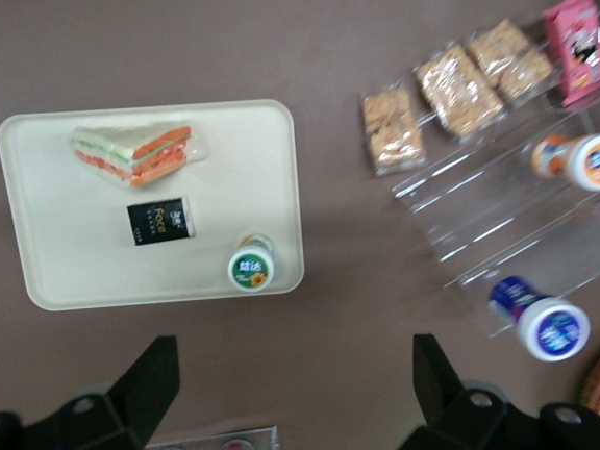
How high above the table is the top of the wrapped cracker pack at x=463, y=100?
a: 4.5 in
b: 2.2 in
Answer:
b
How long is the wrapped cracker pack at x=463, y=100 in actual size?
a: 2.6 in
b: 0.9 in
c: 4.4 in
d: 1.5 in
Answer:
c
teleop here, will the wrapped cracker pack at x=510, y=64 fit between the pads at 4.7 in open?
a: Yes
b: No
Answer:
a
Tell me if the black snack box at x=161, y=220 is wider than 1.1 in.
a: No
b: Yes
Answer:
b
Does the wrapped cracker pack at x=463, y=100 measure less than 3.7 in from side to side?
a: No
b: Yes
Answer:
b
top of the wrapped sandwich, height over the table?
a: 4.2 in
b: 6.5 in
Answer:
a
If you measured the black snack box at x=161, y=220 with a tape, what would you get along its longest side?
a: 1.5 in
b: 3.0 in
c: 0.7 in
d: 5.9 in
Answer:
b
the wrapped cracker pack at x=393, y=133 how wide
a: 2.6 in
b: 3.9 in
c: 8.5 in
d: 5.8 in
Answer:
a
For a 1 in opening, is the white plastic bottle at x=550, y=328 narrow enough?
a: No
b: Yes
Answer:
a
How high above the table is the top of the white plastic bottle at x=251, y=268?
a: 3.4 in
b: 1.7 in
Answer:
a
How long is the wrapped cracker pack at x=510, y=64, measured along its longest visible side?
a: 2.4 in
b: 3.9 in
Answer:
b
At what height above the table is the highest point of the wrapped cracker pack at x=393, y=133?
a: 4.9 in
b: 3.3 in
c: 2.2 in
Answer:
c
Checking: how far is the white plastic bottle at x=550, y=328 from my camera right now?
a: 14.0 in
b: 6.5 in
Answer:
a
